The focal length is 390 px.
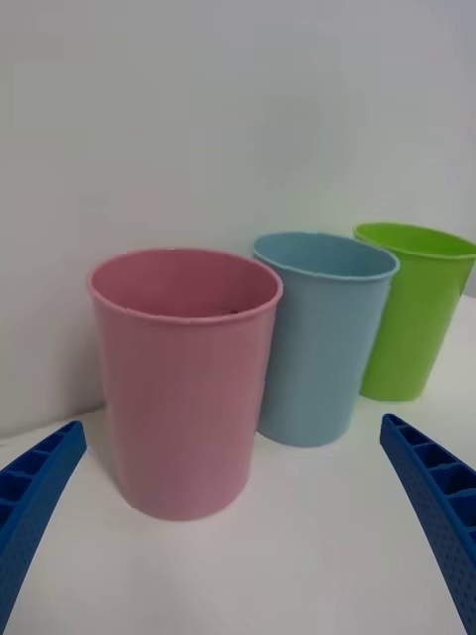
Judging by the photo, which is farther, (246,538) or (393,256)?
(393,256)

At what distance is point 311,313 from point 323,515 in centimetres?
20.4

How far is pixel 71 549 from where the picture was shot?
0.342 meters

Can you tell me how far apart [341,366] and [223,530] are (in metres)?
0.203

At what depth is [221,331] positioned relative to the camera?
0.280m

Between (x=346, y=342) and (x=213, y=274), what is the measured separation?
15.7 cm

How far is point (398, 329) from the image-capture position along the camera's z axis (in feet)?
1.662

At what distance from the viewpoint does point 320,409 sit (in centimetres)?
44.8

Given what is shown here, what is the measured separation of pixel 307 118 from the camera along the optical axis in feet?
1.565

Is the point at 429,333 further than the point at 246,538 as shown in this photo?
Yes

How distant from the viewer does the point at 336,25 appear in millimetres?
444

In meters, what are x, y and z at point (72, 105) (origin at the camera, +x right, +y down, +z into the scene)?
(-0.146, -0.191, 0.345)

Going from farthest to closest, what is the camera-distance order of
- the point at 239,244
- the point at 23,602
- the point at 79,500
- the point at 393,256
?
the point at 239,244
the point at 393,256
the point at 79,500
the point at 23,602

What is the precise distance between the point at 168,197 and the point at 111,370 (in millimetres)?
211

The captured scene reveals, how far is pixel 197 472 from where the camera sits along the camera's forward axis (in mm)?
344

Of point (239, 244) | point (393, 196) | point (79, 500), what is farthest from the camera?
point (393, 196)

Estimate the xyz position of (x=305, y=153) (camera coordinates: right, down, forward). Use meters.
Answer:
(0.089, -0.213, 0.497)

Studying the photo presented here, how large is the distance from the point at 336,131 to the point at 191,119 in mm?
210

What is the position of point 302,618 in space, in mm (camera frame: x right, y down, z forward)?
(52, 235, 304)

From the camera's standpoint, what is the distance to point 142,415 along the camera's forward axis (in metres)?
0.313

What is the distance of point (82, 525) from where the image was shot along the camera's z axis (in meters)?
0.363

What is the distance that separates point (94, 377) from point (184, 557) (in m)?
0.232

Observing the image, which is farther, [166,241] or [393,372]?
[393,372]
